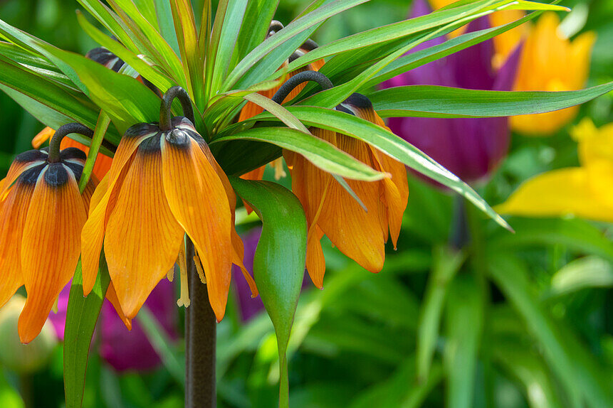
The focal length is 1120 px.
What is the depth value of the orange petal @ (201, 213)? Answer in centimeters.
33.2 centimetres.
How far is the green leaf @ (315, 18) from the orange petal @ (201, 213)? Answer in centimeters.
7.1 centimetres.
Determine whether the green leaf @ (315, 18) is positioned at a distance of less than 14 centimetres from the camera. True or false?
False.
